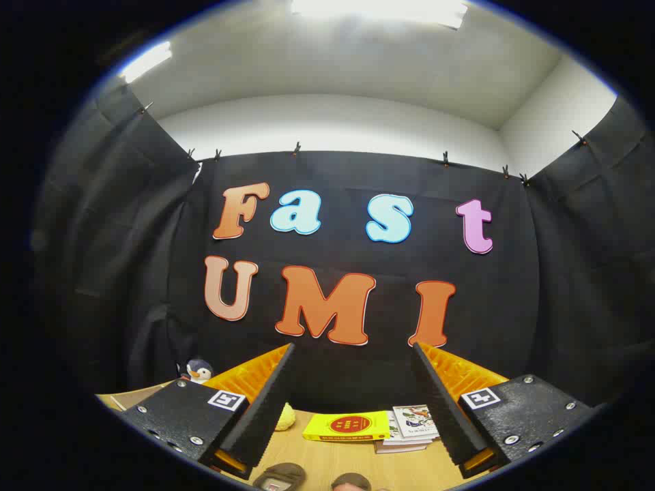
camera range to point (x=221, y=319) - 912 mm.
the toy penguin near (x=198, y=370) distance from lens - 581 mm.
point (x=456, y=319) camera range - 762 mm.
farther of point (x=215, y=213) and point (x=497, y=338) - Point (x=215, y=213).
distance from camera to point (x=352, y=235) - 938 mm.
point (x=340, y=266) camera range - 896 mm.
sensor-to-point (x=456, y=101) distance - 1733 mm.
